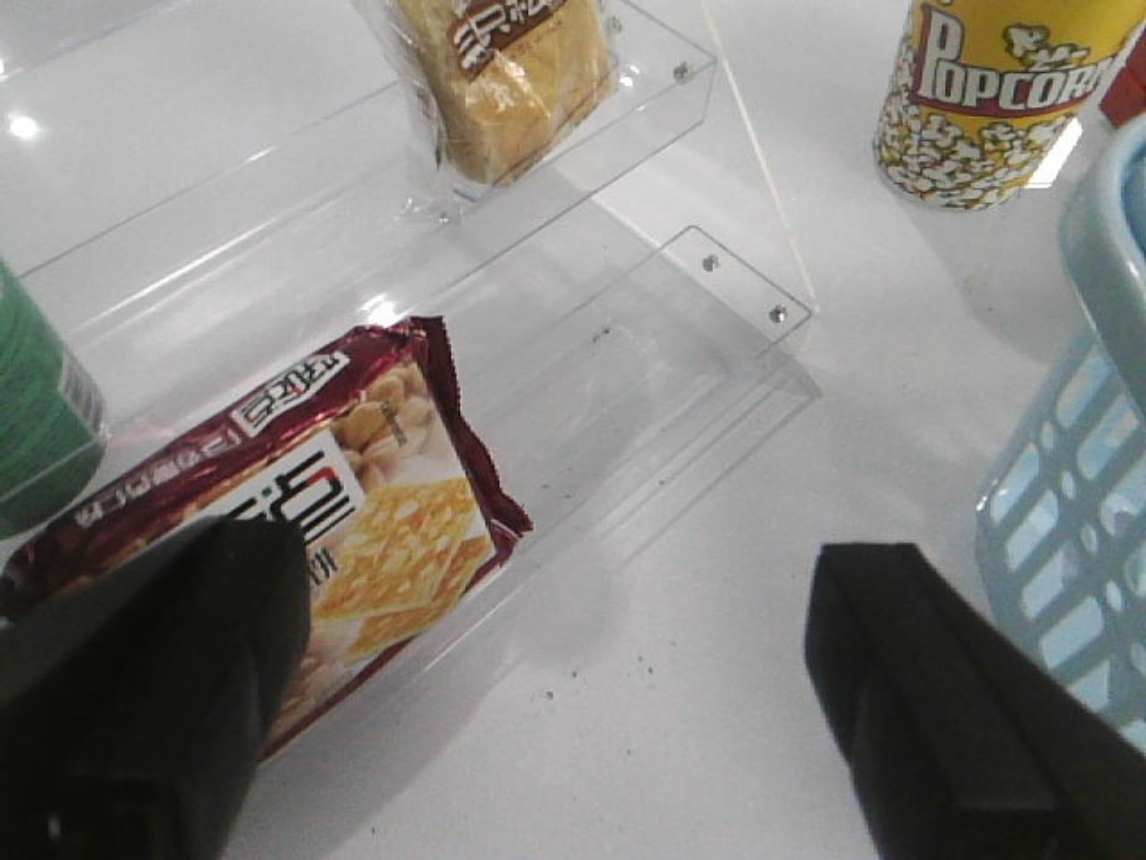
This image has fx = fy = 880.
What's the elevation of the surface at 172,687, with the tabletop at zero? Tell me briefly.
It's 10.9 inches up.
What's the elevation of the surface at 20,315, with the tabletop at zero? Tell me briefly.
Its height is 6.5 inches.
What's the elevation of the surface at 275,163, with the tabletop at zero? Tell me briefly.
Its height is 0.0 inches.
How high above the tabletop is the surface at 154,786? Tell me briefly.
Its height is 11.1 inches.
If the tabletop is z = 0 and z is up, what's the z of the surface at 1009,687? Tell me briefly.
Its height is 10.7 inches.
